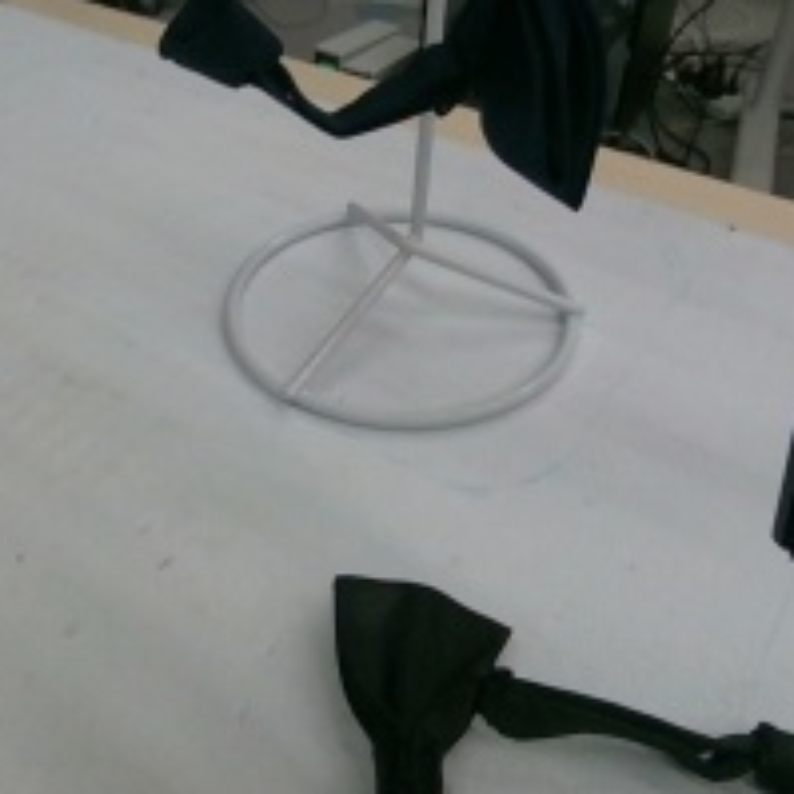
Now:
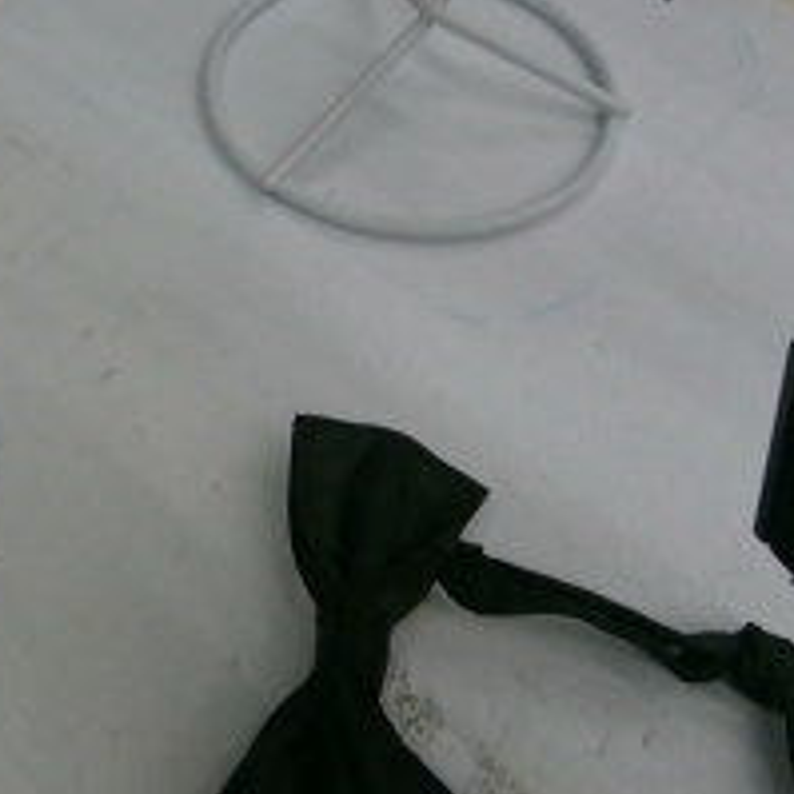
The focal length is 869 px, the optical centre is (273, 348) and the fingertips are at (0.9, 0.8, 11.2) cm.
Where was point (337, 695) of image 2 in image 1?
out of view
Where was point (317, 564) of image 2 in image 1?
[369, 703]
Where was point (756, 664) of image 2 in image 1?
[772, 758]
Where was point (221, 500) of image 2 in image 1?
[277, 663]
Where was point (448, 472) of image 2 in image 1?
[474, 616]
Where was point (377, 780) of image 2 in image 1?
out of view
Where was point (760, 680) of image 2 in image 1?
[780, 773]
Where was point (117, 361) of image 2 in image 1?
[173, 551]
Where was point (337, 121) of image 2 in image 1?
[340, 340]
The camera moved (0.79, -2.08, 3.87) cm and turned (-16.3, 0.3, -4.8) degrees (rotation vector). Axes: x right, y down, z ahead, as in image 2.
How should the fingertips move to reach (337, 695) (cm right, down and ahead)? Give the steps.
In image 1: out of view, so can't triangulate
Depth ≈ 16.6 cm
Right of the camera = (x - centre x) · depth / focal length = (337 - 273) · 16.6 / 869 = 1.2 cm
Down from the camera = (y - centre y) · depth / focal length = (695 - 348) · 16.6 / 869 = 6.6 cm
Offset = (right, down, depth) - fingertips = (1.2, 6.6, 16.6) - (0.9, 0.8, 11.2) = (0.3, 5.8, 5.4) cm
If I closed now, would that point be between the fingertips? no
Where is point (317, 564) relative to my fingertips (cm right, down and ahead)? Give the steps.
In image 1: (369, 703)
Lens distortion: small
Without the rotation = (369, 703) rotated by (16.3, -0.3, 4.8) degrees = (340, 444)
Parallax in y = 444 - 564 = -120 px
Pixels from centre = 444 - 348 = 96 px
Depth = (focal length · move down - pixels from centre · move ahead) / parallax = (869 · (-2.08) - 96 · 3.87) / (-120) = (-1807.52 - 371.52) / (-120) = -2179.04 / (-120) = 18.2 cm
Right of the camera = (x - centre x) · depth / focal length = (317 - 273) · 18.2 / 869 = 0.9 cm
Down from the camera = (y - centre y) · depth / focal length = (564 - 348) · 18.2 / 869 = 4.5 cm
Offset = (right, down, depth) - fingertips = (0.9, 4.5, 18.2) - (0.9, 0.8, 11.2) = (0.0, 3.7, 7.0) cm
If I closed now, would that point be between the fingertips? no
